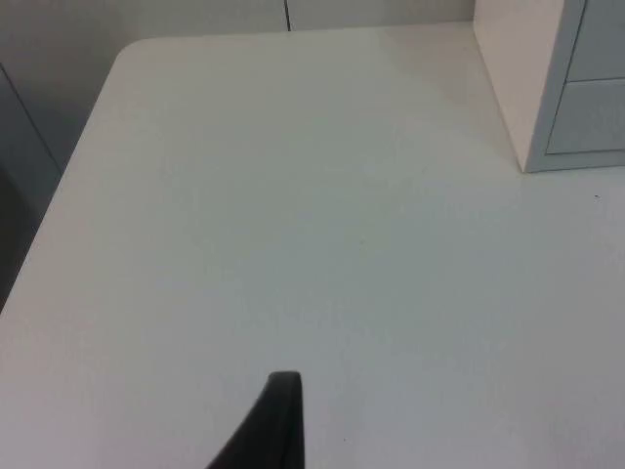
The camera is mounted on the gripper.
Measured in 3D, the distance from the point at (448, 258) to the point at (369, 15) is 38 cm.
Of the point at (314, 63) and the point at (21, 337), the shallower in depth is the point at (21, 337).
In terms of distance to the camera, between the point at (192, 187) and the point at (339, 427) the larger belongs to the point at (192, 187).
The vector from the point at (314, 63) to the point at (21, 337) has a length of 43 cm.
